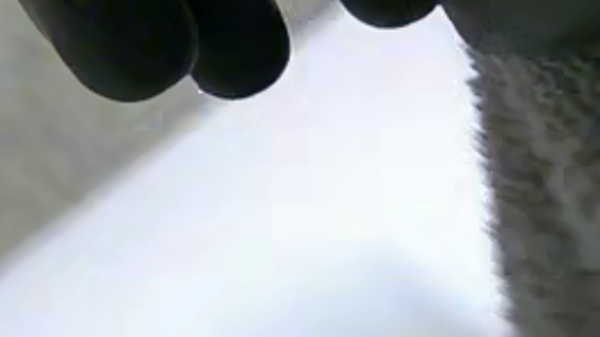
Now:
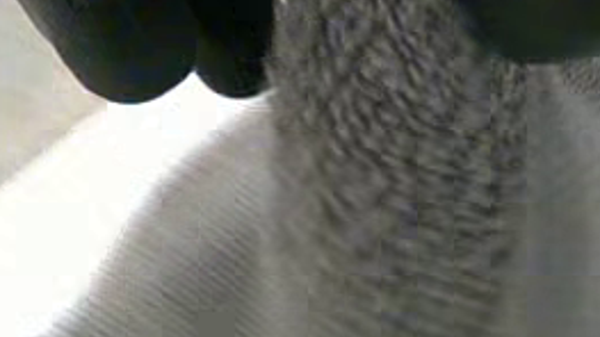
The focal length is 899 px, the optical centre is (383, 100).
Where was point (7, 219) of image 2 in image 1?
[162, 188]
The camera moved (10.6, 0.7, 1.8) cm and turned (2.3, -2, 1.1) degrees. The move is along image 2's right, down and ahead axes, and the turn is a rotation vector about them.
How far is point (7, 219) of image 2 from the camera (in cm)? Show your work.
Same point in image 1: (162, 188)
Lens distortion: small
Without the rotation = (162, 188) rotated by (-2.3, 2, -1.1) degrees = (196, 228)
Disparity in x = 196 - 7 = 189 px
Pixels from centre = 196 - 383 = -187 px
Depth = (focal length · move right - pixels from centre · move ahead) / disparity = (899 · 10.6 - (-187) · 1.8) / 189 = (9529.4 - (-336.6)) / 189 = 9866 / 189 = 52.2 cm
